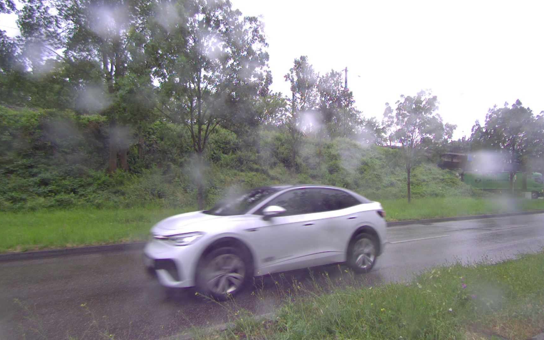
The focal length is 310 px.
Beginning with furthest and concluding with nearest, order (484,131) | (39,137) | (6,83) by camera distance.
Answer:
(484,131), (39,137), (6,83)

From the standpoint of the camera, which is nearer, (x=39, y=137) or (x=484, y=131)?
(x=39, y=137)

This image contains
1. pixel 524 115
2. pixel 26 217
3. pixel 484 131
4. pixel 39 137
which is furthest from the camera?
pixel 484 131

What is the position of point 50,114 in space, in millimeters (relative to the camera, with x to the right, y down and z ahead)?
(-14396, -3438, 20028)

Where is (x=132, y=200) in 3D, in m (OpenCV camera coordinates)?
(-6.59, 1.39, 14.51)

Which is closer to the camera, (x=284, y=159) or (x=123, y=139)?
(x=123, y=139)

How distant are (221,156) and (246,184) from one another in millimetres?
3224

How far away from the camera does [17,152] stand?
16.0 meters

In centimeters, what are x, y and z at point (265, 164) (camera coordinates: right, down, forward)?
(-48, -33, 2198)

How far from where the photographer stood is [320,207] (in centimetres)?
499

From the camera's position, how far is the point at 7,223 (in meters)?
9.32

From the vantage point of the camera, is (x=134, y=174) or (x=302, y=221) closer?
(x=302, y=221)

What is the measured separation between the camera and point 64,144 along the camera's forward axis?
17698 millimetres

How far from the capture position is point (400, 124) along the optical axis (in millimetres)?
22473

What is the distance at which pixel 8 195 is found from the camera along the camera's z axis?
1267 centimetres

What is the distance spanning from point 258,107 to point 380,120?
13.3m

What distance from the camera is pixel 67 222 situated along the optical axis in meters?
9.95

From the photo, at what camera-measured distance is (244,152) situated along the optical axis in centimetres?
2254

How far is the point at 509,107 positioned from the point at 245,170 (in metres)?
25.0

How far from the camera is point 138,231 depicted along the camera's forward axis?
9018mm

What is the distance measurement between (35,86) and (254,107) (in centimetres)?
1184

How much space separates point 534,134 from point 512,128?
66.8 inches

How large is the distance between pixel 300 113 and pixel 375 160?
12.0 metres
